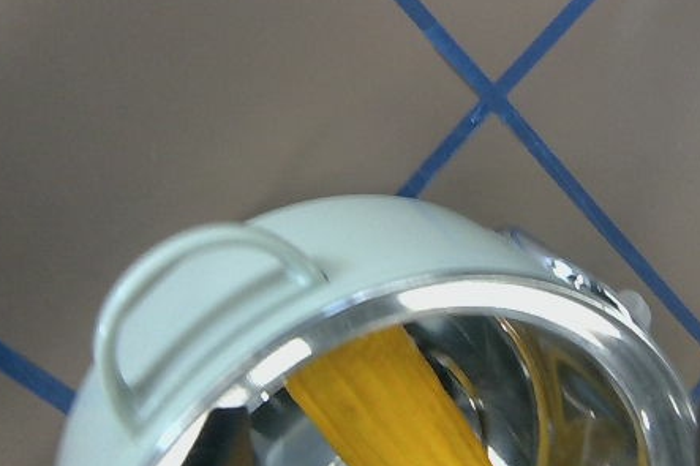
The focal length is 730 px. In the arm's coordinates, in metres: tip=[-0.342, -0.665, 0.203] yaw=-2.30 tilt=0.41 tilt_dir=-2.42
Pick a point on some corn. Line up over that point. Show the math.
Corn: pixel (398, 441)
Going straight down, the gripper lands at: (368, 321)
Error right in the picture ~ 0.026 m
Error up in the picture ~ -0.067 m
Picture right, in the arm's axes = (cos(yaw), sin(yaw)) = (cos(-2.30), sin(-2.30)) = (-0.666, -0.746)
Picture up, in the arm's axes = (-sin(yaw), cos(yaw)) = (0.746, -0.666)
Move = error right * picture right + error up * picture up = 0.026 * (-0.666, -0.746) + (-0.067) * (0.746, -0.666) = (-0.067, 0.025) m
Goal = tip + move = (-0.342, -0.665) + (-0.067, 0.025) = (-0.409, -0.640) m
Distance to move = sqrt((-0.067)**2 + 0.025**2) = 0.072 m
Already lined up (within 0.02 m)? 0.072 >= 0.02, so no
